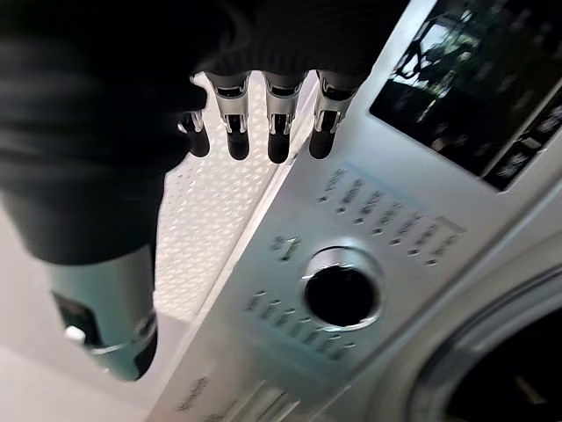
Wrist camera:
- Distance of the spot at 351,232 from the lens?
[A] 7.8 inches
[B] 37.6 inches
[C] 3.5 inches
[D] 17.1 inches
- A
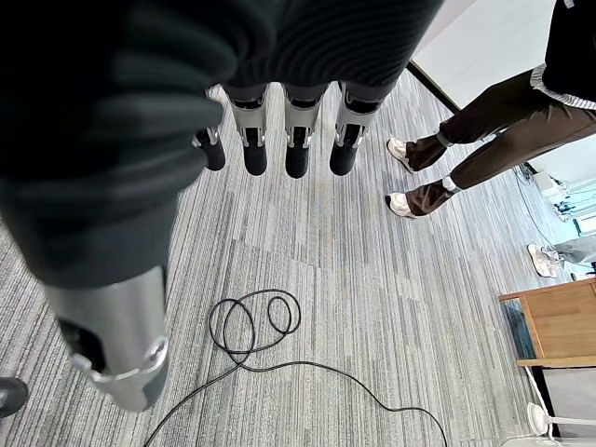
- Distance of the spot at 309,236 from the lens?
[A] 17.6 inches
[B] 38.5 inches
- B
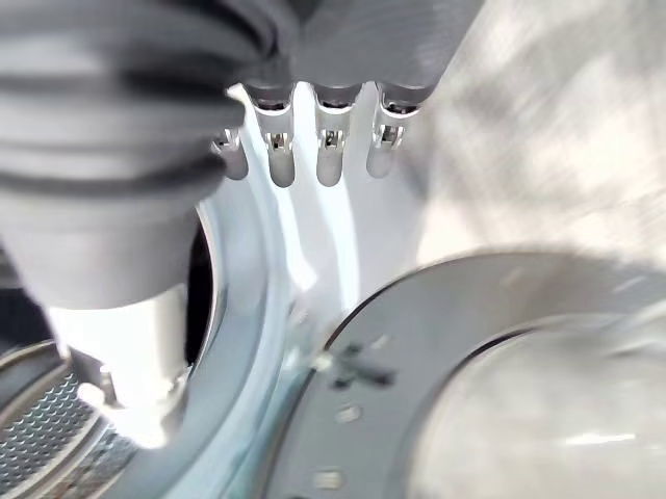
- Distance of the spot at 146,166 from the lens?
[A] 1.0 inches
[B] 2.2 inches
[C] 1.5 inches
- B
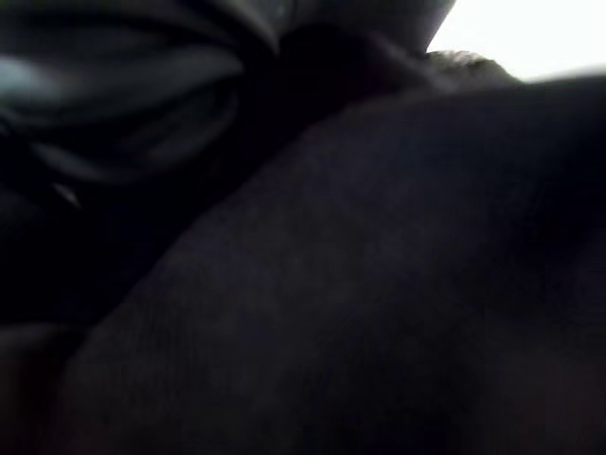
- Distance of the spot at 394,199 from the lens?
[A] 11.0 inches
[B] 2.3 inches
[C] 5.1 inches
- B
